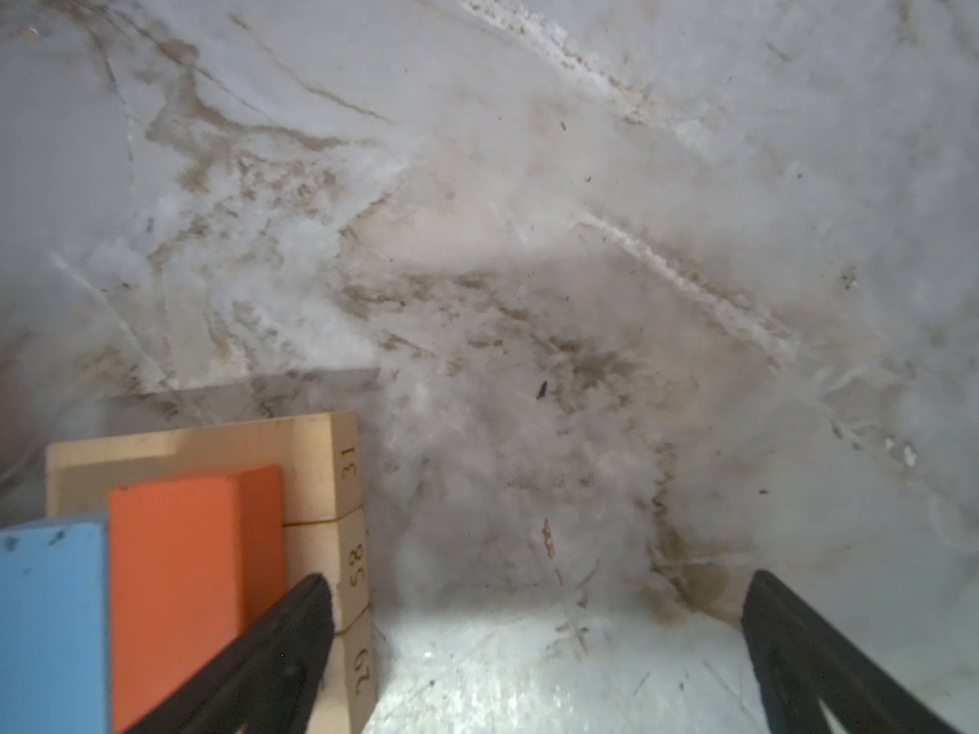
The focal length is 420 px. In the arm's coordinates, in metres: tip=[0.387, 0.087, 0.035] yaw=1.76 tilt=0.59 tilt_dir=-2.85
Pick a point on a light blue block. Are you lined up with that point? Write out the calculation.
Light blue block: pixel (41, 563)
Spot straight below the gripper: (539, 563)
Error right in the picture ≈ -0.105 m
Error up in the picture ≈ 0.008 m
Picture right, in the arm's axes = (cos(yaw), sin(yaw)) = (cos(1.76), sin(1.76)) = (-0.188, 0.982)
Picture up, in the arm's axes = (-sin(yaw), cos(yaw)) = (-0.982, -0.188)
Move = error right × picture right + error up × picture up = -0.105 × (-0.188, 0.982) + 0.008 × (-0.982, -0.188) = (0.012, -0.105) m
Goal = tip + move = (0.387, 0.087) + (0.012, -0.105) = (0.399, -0.018) m
Distance to move = √(0.012² + (-0.105)²) = 0.106 m
Lined up (within 0.02 m)? 0.106 ≥ 0.02, so no
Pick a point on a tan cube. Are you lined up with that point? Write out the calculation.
Tan cube: pixel (312, 445)
Spot straight below the gripper: (539, 563)
Error right in the picture ≈ -0.055 m
Error up in the picture ≈ 0.030 m
Picture right, in the arm's axes = (cos(yaw), sin(yaw)) = (cos(1.76), sin(1.76)) = (-0.188, 0.982)
Picture up, in the arm's axes = (-sin(yaw), cos(yaw)) = (-0.982, -0.188)
Move = error right × picture right + error up × picture up = -0.055 × (-0.188, 0.982) + 0.030 × (-0.982, -0.188) = (-0.019, -0.060) m
Goal = tip + move = (0.387, 0.087) + (-0.019, -0.060) = (0.368, 0.027) m
Distance to move = √((-0.019)² + (-0.060)²) = 0.063 m
Lined up (within 0.02 m)? 0.063 ≥ 0.02, so no
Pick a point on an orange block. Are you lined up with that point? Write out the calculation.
Orange block: pixel (195, 529)
Spot straight below the gripper: (539, 563)
Error right in the picture ≈ -0.072 m
Error up in the picture ≈ 0.015 m
Picture right, in the arm's axes = (cos(yaw), sin(yaw)) = (cos(1.76), sin(1.76)) = (-0.188, 0.982)
Picture up, in the arm's axes = (-sin(yaw), cos(yaw)) = (-0.982, -0.188)
Move = error right × picture right + error up × picture up = -0.072 × (-0.188, 0.982) + 0.015 × (-0.982, -0.188) = (-0.001, -0.074) m
Goal = tip + move = (0.387, 0.087) + (-0.001, -0.074) = (0.386, 0.013) m
Distance to move = √((-0.001)² + (-0.074)²) = 0.074 m
Lined up (within 0.02 m)? 0.074 ≥ 0.02, so no
